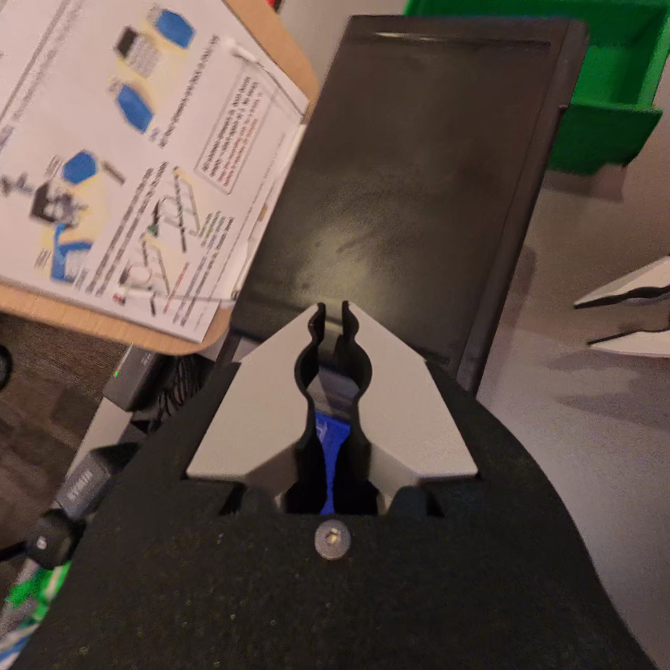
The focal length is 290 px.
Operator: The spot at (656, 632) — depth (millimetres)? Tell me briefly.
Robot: The spot at (656, 632) appears at a camera distance of 279 mm.
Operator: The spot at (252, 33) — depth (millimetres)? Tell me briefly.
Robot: The spot at (252, 33) appears at a camera distance of 271 mm.
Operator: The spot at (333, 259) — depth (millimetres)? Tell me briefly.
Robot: The spot at (333, 259) appears at a camera distance of 188 mm.
